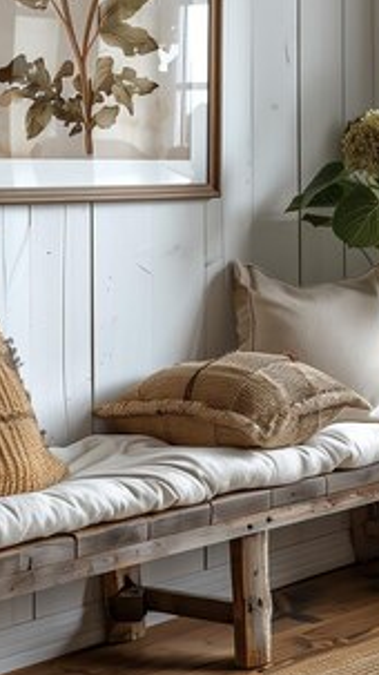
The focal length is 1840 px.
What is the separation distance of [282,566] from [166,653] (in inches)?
29.5

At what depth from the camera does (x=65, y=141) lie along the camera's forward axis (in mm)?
4109

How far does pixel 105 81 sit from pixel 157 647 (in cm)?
131

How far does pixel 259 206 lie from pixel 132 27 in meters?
0.71

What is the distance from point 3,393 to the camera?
3624mm

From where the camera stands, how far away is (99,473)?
12.3 feet

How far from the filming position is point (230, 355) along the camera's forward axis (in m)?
4.23

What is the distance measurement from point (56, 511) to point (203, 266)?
1.27 metres

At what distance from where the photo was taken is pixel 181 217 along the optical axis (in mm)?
4512

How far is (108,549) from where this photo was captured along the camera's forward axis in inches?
140

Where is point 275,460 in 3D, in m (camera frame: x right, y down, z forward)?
(0.19, 0.26, 3.99)

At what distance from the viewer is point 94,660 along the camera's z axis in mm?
4167

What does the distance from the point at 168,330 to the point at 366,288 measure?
0.58m

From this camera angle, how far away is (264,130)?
188 inches

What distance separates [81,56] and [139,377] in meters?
0.79

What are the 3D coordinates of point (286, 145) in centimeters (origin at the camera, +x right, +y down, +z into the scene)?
(26, -51, 486)

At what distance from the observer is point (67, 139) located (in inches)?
162

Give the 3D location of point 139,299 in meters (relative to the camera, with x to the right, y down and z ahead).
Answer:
(-0.12, -0.09, 4.39)
